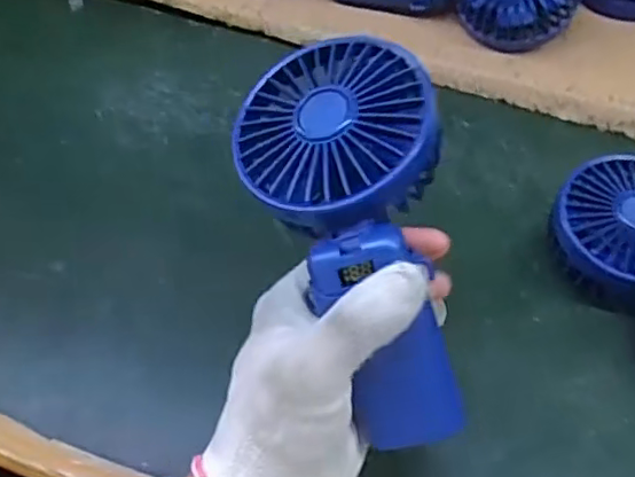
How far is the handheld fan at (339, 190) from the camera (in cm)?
28.5
